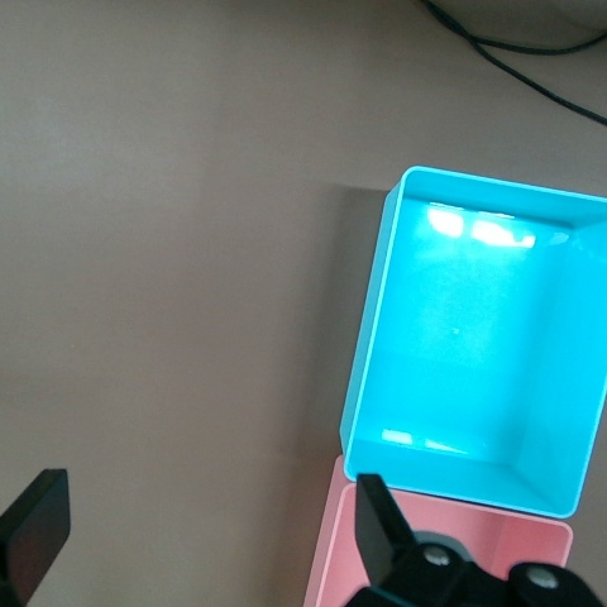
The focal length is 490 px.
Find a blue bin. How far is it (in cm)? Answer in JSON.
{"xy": [502, 281], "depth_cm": 57.4}
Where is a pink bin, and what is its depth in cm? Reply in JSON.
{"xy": [502, 538], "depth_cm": 59.9}
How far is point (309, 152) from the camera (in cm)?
56.3
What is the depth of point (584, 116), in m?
0.549
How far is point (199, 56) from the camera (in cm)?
55.6
